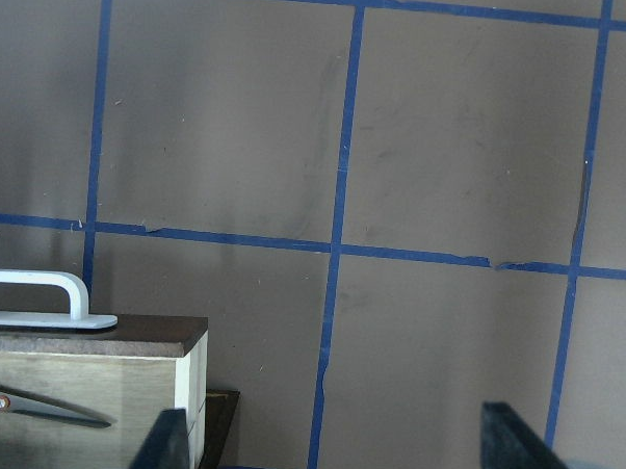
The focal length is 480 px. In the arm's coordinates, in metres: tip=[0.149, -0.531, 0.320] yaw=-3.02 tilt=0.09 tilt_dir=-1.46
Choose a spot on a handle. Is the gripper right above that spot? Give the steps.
Handle: at (79, 306)
Spot straight below the gripper: (310, 293)
Offset right in the picture ~ -0.176 m
Offset up in the picture ~ 0.010 m (measured parallel to the ground, though from here the point appears below the landing spot)
Picture right, in the arm's axes = (cos(yaw), sin(yaw)) = (cos(-3.02), sin(-3.02)) = (-0.993, -0.121)
Picture up, in the arm's axes = (-sin(yaw), cos(yaw)) = (0.121, -0.993)
Move = offset right * picture right + offset up * picture up = -0.176 * (-0.993, -0.121) + 0.010 * (0.121, -0.993) = (0.176, 0.011) m
Target = tip + move = (0.149, -0.531) + (0.176, 0.011) = (0.325, -0.520) m
Distance to move = sqrt(0.176**2 + 0.011**2) = 0.176 m
Lined up (within 0.02 m)? 0.176 >= 0.02, so no
